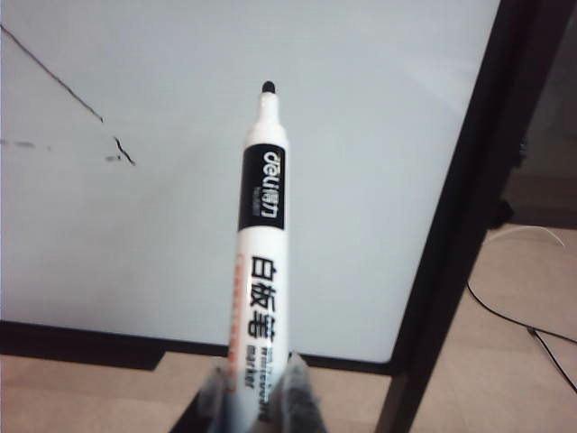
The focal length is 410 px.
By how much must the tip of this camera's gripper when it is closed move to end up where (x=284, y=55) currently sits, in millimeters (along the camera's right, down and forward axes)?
(3, -140, 168)

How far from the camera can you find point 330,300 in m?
0.362

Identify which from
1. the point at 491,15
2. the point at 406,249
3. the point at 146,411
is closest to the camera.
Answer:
the point at 491,15

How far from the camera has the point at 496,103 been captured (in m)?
0.263

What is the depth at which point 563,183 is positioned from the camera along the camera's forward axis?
205.7 cm

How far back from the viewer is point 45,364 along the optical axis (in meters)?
1.207

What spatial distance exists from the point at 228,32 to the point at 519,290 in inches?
69.72

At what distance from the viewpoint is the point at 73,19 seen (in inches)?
10.30

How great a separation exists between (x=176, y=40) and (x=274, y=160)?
0.190 m

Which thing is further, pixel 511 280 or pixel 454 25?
pixel 511 280

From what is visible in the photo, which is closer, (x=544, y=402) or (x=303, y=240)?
(x=303, y=240)

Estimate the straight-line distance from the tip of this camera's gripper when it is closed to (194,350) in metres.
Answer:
0.336

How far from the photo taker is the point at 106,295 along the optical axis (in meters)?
0.377

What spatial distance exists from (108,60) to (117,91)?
0.066 ft

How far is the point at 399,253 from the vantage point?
1.093ft

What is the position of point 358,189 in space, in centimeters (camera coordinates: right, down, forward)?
(4.9, -1.9, 30.7)

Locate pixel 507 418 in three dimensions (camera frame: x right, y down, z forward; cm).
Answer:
(58.8, 55.9, 113.2)

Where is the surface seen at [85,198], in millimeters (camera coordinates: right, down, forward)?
(-165, -13, 327)

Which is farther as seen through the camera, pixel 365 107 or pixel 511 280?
pixel 511 280

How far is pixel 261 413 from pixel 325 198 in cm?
24.2

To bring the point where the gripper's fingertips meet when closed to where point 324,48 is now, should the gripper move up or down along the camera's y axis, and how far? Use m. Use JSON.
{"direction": "up", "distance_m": 0.143}

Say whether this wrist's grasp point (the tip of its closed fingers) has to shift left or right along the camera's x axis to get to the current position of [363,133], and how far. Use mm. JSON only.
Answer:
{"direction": "right", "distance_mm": 58}

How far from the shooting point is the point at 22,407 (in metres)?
1.078

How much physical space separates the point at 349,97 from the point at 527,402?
1.273 m

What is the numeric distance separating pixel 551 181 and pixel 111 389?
6.933 ft

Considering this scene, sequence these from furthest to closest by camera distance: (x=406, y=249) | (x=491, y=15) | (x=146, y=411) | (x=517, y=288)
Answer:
(x=517, y=288)
(x=146, y=411)
(x=406, y=249)
(x=491, y=15)

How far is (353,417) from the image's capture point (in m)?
1.134
